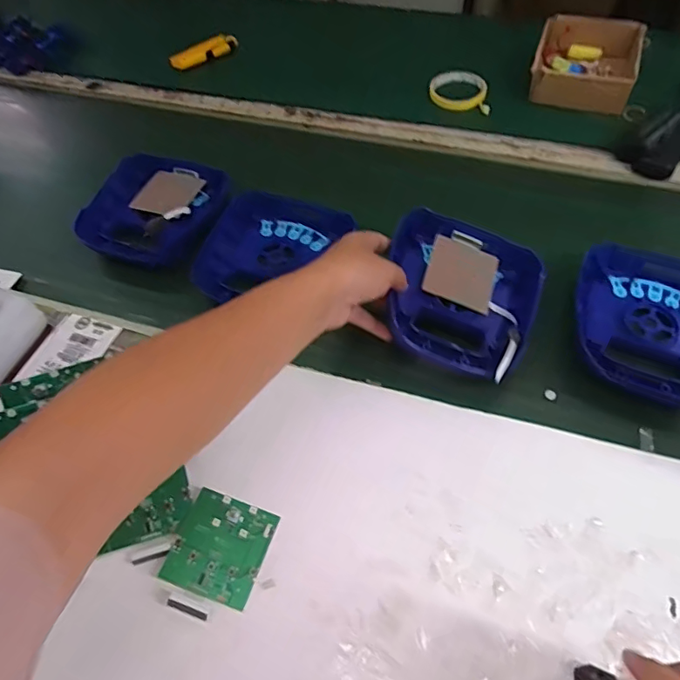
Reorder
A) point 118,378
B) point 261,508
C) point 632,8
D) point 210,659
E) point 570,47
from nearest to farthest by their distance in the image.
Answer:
point 118,378
point 210,659
point 261,508
point 570,47
point 632,8

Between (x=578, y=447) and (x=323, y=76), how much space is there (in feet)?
2.916

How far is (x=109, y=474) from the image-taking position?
301 mm

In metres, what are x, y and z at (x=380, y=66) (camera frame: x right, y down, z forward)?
(0.083, -0.561, 1.070)

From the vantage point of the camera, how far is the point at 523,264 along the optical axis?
59.0cm

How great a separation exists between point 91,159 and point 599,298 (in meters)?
0.861

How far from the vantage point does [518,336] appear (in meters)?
0.525

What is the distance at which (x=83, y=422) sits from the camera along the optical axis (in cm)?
29.9

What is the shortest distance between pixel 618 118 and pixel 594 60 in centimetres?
13.1

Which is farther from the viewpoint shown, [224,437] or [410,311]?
[410,311]

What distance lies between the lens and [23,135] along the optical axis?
90.5 centimetres

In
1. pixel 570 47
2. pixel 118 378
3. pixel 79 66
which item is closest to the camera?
pixel 118 378

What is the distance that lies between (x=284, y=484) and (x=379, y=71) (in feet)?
3.022

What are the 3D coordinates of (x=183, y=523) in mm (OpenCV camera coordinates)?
(-135, 158, 450)

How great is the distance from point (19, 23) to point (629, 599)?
4.454ft

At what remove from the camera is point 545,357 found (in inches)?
23.76

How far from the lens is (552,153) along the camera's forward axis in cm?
72.6

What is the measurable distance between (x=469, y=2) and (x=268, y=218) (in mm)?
1640

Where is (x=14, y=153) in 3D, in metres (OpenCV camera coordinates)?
(-0.571, -0.326, 0.911)

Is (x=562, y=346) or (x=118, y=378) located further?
(x=562, y=346)

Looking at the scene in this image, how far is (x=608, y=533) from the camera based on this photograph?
1.443 feet

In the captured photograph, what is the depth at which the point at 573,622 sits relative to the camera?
0.401 m

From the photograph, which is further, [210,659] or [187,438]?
[210,659]
